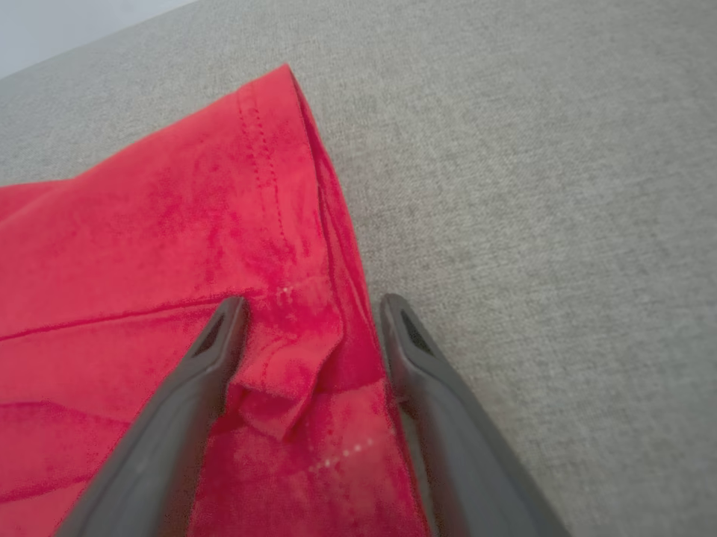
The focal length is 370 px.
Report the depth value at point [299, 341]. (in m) It's 0.093 m away.
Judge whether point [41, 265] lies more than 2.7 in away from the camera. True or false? True.
